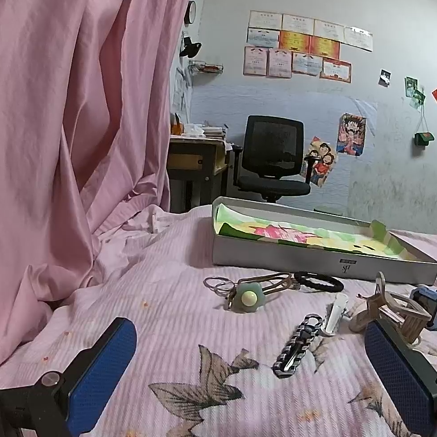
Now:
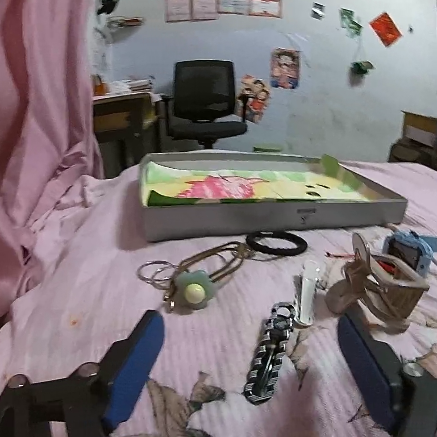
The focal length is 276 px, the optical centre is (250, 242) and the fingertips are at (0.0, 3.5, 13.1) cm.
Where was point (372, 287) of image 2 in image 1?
[385, 315]
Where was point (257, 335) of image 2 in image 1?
[291, 334]
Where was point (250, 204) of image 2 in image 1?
[302, 248]
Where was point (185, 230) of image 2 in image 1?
[246, 260]
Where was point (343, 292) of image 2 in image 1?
[363, 317]
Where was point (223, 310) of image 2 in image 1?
[268, 315]
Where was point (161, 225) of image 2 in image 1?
[228, 252]
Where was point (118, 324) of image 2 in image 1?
[184, 311]
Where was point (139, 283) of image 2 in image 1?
[204, 288]
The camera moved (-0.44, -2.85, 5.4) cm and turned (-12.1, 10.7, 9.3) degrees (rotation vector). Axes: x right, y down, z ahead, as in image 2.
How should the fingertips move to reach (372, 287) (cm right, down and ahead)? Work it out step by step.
Match in image 1: (385, 315)
Lens distortion: significant, but it mostly cancels in the depth
Without the rotation = (385, 315) rotated by (12.1, -10.7, -9.3) degrees = (328, 236)
Disparity in y = 236 - 287 = -51 px
Pixels from centre = 236 - 242 = -6 px
Depth = (focal length * move down - pixels from centre * move ahead) / disparity = (276 * (-2.85) - (-6) * 5.4) / (-51) = (-786.6 - (-32.4)) / (-51) = -754.2 / (-51) = 14.8 cm
Right of the camera: about 7.1 cm
Down from the camera: about 2.6 cm
From the fingertips = (right, down, depth) - fingertips = (7.1, 2.6, 14.8) - (0.0, 3.5, 13.1) = (7.1, -0.9, 1.7) cm
Would closing now pinch that exact spot? no
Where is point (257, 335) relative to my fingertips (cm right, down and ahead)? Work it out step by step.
Match in image 1: (291, 334)
Lens distortion: small
Without the rotation = (291, 334) rotated by (12.1, -10.7, -9.3) degrees = (247, 269)
Disparity in y = 269 - 335 = -66 px
Pixels from centre = 269 - 242 = 27 px
Depth = (focal length * move down - pixels from centre * move ahead) / disparity = (276 * (-2.85) - 27 * 5.4) / (-66) = (-786.6 - 145.8) / (-66) = -932.4 / (-66) = 14.1 cm
Right of the camera: about 0.4 cm
Down from the camera: about 5.0 cm
From the fingertips = (right, down, depth) - fingertips = (0.4, 5.0, 14.1) - (0.0, 3.5, 13.1) = (0.4, 1.5, 1.0) cm
Would closing now pinch that exact spot? maybe
